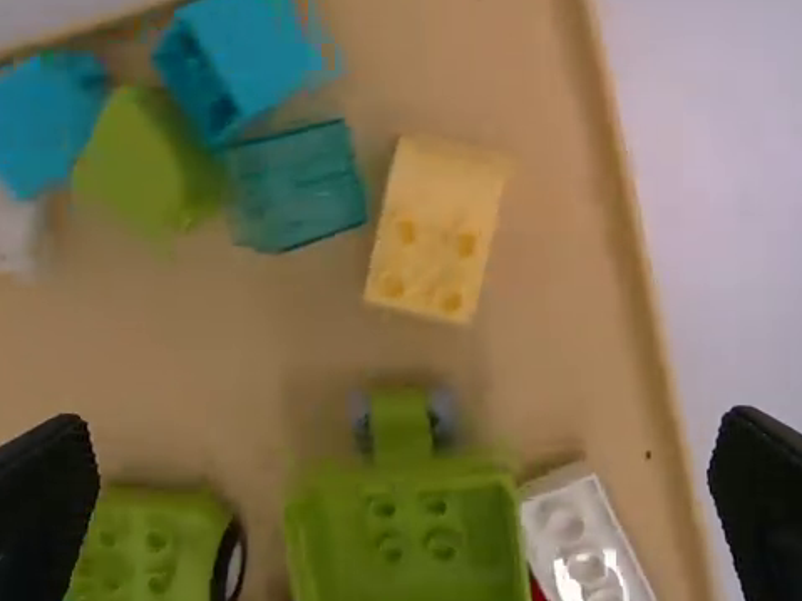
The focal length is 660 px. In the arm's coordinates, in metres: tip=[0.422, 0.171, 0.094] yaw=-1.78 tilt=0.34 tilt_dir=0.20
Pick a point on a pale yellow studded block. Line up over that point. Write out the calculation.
Pale yellow studded block: at (446, 186)
Spot straight below the gripper: (450, 284)
Offset right in the picture ≈ -0.002 m
Offset up in the picture ≈ 0.027 m
Picture right, in the arm's axes = (cos(yaw), sin(yaw)) = (cos(-1.78), sin(-1.78)) = (-0.208, -0.978)
Picture up, in the arm's axes = (-sin(yaw), cos(yaw)) = (0.978, -0.208)
Move = offset right × picture right + offset up × picture up = -0.002 × (-0.208, -0.978) + 0.027 × (0.978, -0.208) = (0.027, -0.004) m
Goal = tip + move = (0.422, 0.171) + (0.027, -0.004) = (0.449, 0.167) m
Distance to move = √(0.027² + (-0.004)²) = 0.027 m
Lined up already (within 0.02 m)? 0.027 ≥ 0.02, so no
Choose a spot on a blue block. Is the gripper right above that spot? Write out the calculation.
Blue block: at (297, 186)
Spot straight below the gripper: (450, 284)
Offset right in the picture ≈ -0.045 m
Offset up in the picture ≈ 0.027 m
Picture right, in the arm's axes = (cos(yaw), sin(yaw)) = (cos(-1.78), sin(-1.78)) = (-0.208, -0.978)
Picture up, in the arm's axes = (-sin(yaw), cos(yaw)) = (0.978, -0.208)
Move = offset right × picture right + offset up × picture up = -0.045 × (-0.208, -0.978) + 0.027 × (0.978, -0.208) = (0.036, 0.038) m
Goal = tip + move = (0.422, 0.171) + (0.036, 0.038) = (0.458, 0.209) m
Distance to move = √(0.036² + 0.038²) = 0.052 m
Lined up (within 0.02 m)? 0.052 ≥ 0.02, so no
